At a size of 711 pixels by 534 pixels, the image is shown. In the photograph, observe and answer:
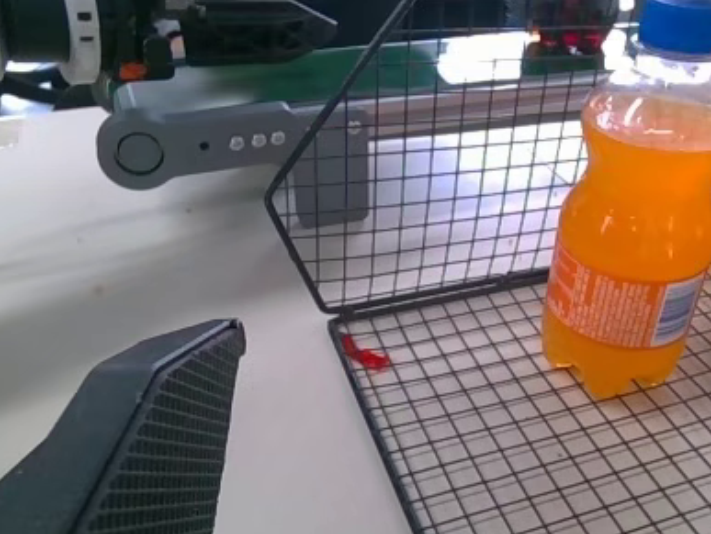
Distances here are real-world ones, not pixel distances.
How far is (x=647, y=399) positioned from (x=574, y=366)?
36 mm

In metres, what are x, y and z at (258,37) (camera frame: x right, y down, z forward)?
(-0.048, -0.116, 0.377)

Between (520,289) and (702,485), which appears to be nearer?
(702,485)

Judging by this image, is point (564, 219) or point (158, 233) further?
point (158, 233)

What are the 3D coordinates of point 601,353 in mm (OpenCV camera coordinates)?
(102, 35, 290)

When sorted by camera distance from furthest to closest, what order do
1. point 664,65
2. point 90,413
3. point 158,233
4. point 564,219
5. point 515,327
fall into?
point 158,233
point 515,327
point 564,219
point 664,65
point 90,413

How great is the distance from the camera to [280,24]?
376 millimetres

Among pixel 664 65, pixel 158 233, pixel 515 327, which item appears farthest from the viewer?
pixel 158 233

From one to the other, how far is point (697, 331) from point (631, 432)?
81 millimetres

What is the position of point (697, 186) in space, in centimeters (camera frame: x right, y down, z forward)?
(12.4, -3.0, 25.3)

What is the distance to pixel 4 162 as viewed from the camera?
0.522 meters

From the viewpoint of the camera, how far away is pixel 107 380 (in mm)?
76

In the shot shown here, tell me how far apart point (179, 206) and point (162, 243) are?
0.142ft

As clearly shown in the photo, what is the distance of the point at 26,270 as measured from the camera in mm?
407

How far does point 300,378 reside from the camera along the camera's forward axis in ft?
1.051

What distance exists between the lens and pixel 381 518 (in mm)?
256

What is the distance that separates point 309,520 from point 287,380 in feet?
0.250

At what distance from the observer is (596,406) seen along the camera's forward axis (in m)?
0.302

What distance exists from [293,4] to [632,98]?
0.641ft

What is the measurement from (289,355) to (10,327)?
14.0 cm

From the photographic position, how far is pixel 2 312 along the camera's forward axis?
0.374 m

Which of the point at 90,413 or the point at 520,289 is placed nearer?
the point at 90,413

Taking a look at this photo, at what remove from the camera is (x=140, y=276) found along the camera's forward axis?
1.312 feet
